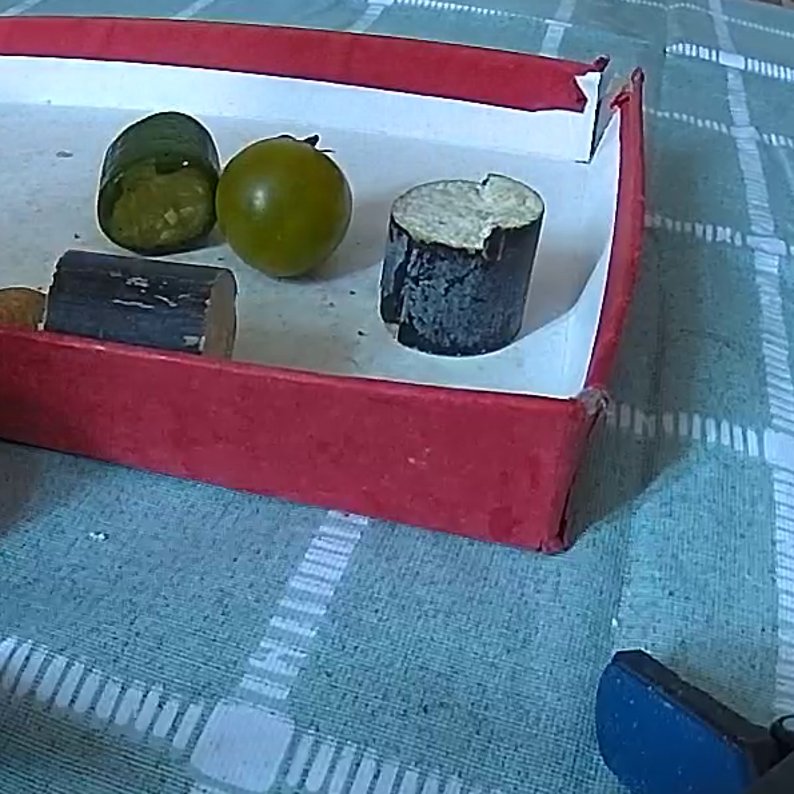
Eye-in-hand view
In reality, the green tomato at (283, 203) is 0.034 m wide.
